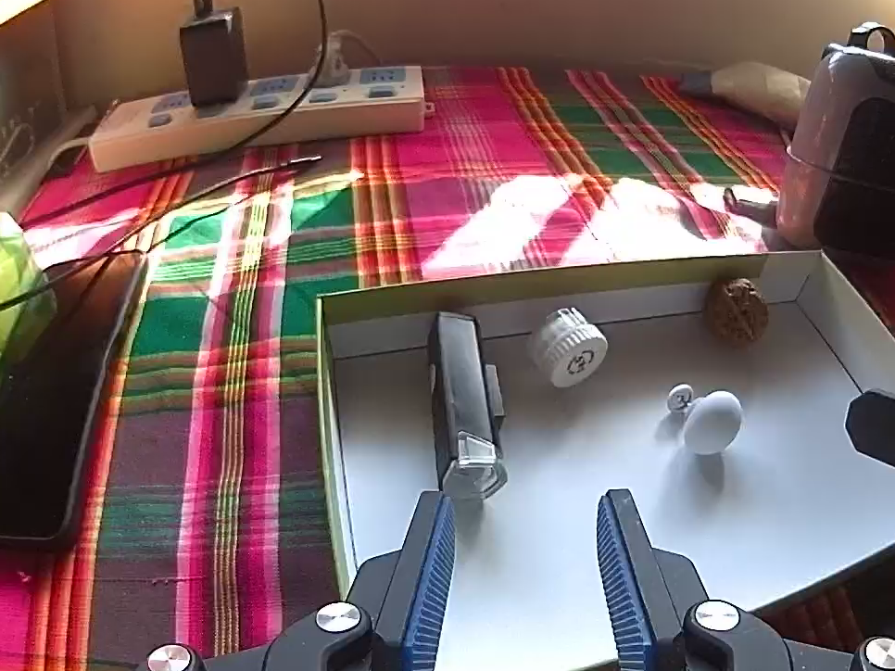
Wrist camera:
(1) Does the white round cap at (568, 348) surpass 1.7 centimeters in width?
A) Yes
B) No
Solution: A)
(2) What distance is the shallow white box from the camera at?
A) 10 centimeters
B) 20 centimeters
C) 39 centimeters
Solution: B)
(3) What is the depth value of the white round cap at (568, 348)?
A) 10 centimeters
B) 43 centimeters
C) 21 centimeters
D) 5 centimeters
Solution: C)
